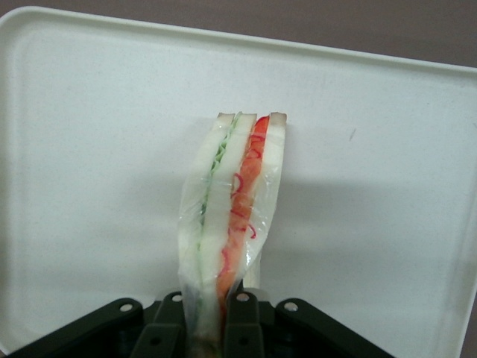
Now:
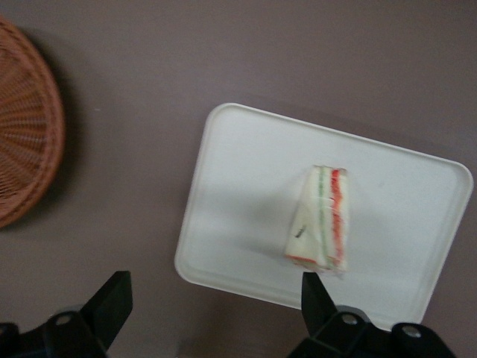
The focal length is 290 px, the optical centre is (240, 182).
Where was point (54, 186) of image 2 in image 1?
out of view
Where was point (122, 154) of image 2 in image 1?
out of view
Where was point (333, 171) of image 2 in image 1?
[255, 121]
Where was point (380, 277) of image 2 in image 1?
[372, 301]
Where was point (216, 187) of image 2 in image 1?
[43, 181]
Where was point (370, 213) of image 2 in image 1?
[338, 191]
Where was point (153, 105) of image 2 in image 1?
out of view
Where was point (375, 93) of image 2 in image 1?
out of view
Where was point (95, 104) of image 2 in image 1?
out of view
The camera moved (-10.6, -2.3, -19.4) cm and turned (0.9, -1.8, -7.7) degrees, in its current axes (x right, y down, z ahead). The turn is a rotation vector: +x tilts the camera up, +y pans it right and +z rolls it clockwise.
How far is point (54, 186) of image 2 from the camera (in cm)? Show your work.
Match in image 1: out of view, so can't triangulate
Depth by eye ≈ 41.8 cm
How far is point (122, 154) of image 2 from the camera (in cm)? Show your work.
Match in image 1: out of view, so can't triangulate
Depth by eye ≈ 41.1 cm
